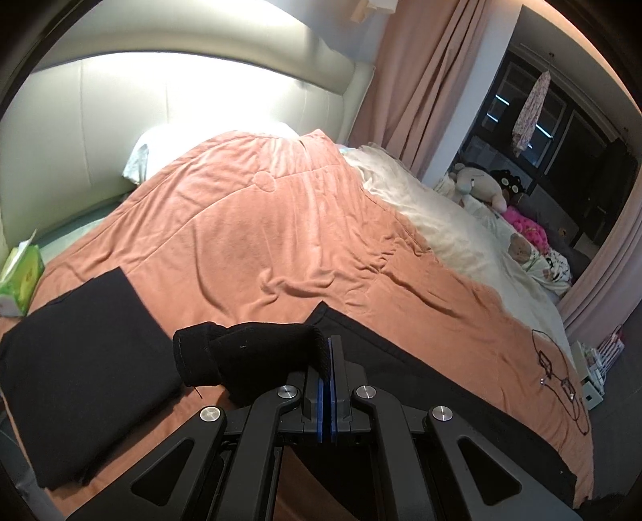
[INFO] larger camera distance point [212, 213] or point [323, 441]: point [212, 213]
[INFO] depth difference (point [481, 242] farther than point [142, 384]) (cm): 65.4
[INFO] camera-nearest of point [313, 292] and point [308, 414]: point [308, 414]
